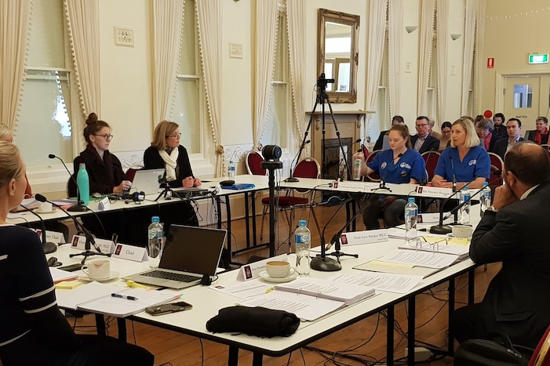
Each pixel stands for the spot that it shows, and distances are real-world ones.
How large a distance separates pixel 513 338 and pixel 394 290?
1.59 ft

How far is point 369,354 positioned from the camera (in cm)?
347

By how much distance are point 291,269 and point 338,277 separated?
19cm

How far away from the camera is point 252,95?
791 cm

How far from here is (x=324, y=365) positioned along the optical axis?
3.32m

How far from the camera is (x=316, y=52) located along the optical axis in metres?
8.97

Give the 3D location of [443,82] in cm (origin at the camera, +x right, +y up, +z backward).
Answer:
(322, 192, -1219)

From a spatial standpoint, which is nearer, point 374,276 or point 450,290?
point 374,276

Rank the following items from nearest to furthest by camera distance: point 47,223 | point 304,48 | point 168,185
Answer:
point 47,223
point 168,185
point 304,48

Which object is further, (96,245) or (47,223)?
(47,223)

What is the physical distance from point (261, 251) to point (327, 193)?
4.34 feet

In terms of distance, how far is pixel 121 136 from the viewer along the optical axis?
6.37 meters

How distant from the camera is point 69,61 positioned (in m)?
5.90

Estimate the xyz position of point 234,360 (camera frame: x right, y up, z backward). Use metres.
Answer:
(-0.12, -0.54, -1.93)

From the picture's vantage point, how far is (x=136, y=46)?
255 inches

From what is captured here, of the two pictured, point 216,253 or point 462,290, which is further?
point 462,290

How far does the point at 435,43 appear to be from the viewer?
12.0 metres

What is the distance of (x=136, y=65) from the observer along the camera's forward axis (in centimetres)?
649

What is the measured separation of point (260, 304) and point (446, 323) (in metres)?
2.24

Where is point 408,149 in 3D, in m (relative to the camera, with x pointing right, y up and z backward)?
(1.20, 0.30, -5.74)

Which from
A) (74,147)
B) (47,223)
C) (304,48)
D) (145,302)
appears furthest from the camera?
(304,48)

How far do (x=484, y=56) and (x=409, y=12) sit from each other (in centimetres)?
330

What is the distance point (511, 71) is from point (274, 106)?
693cm
